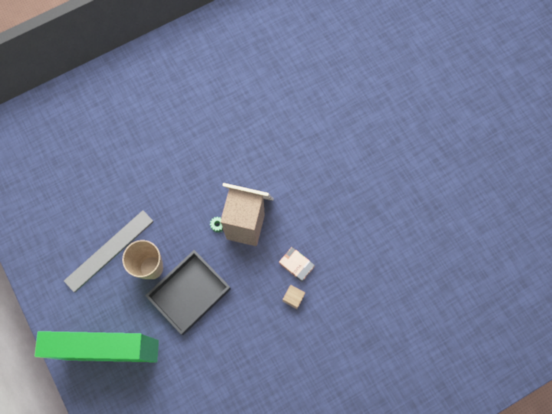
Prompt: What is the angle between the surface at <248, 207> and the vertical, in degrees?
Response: 90

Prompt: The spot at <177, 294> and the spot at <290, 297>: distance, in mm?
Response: 201

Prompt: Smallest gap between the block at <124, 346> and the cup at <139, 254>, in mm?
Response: 95

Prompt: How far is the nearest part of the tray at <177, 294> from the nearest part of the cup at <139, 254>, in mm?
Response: 10

